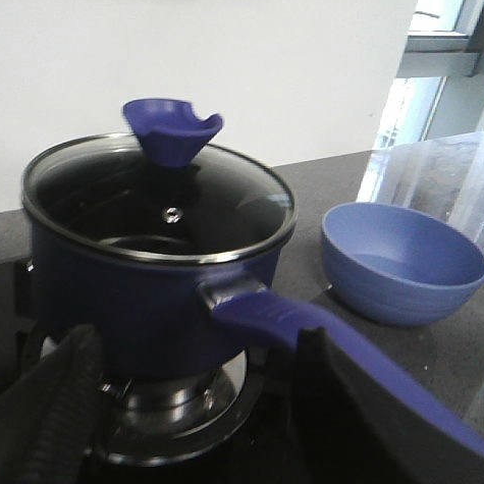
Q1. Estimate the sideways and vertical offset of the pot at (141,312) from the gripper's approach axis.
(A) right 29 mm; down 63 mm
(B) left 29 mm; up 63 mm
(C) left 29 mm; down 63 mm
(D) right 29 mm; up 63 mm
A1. C

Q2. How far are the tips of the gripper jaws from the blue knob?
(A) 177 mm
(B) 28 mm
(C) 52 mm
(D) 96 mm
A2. A

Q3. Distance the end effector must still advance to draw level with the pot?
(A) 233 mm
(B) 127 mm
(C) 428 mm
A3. B

